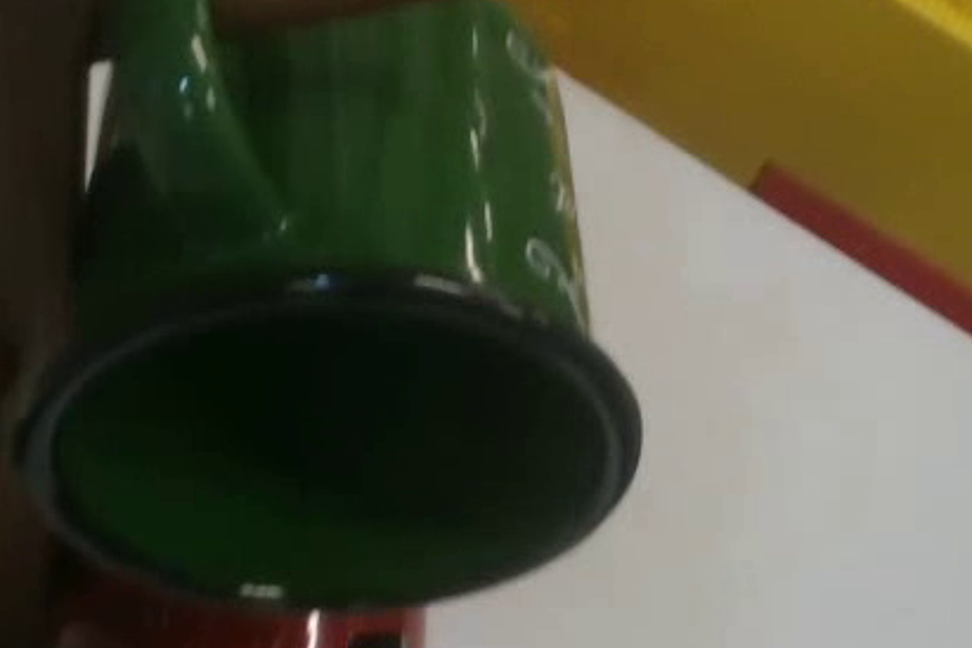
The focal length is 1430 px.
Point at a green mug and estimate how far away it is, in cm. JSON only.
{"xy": [332, 393], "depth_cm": 26.4}
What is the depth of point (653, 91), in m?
0.91
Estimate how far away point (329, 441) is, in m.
0.26
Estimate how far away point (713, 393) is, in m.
0.51
